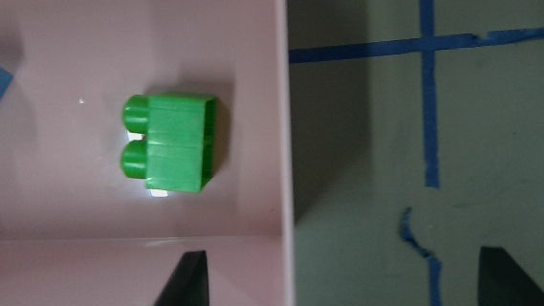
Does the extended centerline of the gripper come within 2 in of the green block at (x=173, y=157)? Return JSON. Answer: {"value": false}
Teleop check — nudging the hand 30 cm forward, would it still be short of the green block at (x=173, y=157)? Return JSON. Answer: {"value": false}
